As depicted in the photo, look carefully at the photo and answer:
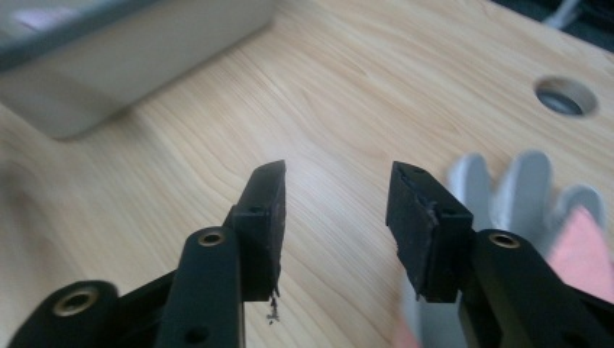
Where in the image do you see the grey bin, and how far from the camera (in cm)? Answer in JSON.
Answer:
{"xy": [136, 50], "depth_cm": 24.5}

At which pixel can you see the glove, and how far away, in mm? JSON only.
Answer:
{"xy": [537, 196], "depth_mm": 190}

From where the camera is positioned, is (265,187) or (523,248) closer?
(523,248)

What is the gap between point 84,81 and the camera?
0.23 meters

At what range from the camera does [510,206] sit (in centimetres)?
18.9

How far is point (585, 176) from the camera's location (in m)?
0.23

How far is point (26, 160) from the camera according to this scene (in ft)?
0.83

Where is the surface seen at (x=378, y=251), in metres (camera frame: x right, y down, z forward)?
(0.047, 0.051, 0.207)

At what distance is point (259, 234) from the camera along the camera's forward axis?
73 millimetres

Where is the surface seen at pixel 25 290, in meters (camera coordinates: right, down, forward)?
(-0.179, 0.075, 0.199)

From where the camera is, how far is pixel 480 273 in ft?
0.21

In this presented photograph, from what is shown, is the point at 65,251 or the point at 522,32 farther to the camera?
the point at 522,32

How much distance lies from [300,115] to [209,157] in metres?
0.08

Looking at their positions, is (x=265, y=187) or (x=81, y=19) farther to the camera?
(x=81, y=19)

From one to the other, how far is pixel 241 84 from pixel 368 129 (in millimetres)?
125

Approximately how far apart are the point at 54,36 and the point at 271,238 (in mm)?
221

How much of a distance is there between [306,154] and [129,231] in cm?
13.9

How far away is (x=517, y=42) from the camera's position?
31.2 centimetres

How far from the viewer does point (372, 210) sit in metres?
0.22
